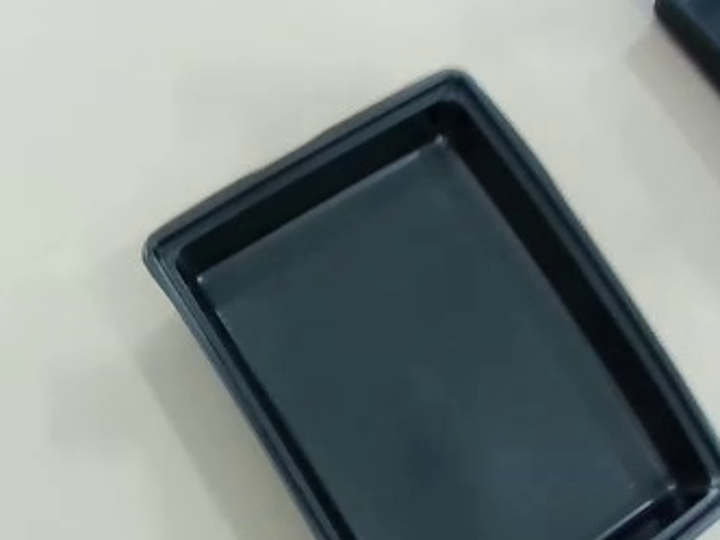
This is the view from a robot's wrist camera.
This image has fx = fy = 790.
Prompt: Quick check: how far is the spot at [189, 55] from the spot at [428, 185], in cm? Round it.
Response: 11 centimetres

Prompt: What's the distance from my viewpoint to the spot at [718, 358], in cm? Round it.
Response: 29 centimetres

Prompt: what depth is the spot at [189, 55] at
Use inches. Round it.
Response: 13 inches

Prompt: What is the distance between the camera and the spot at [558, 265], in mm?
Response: 287 millimetres

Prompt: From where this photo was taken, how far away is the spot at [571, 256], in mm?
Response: 278 millimetres

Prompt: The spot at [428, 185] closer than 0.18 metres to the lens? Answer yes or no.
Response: No

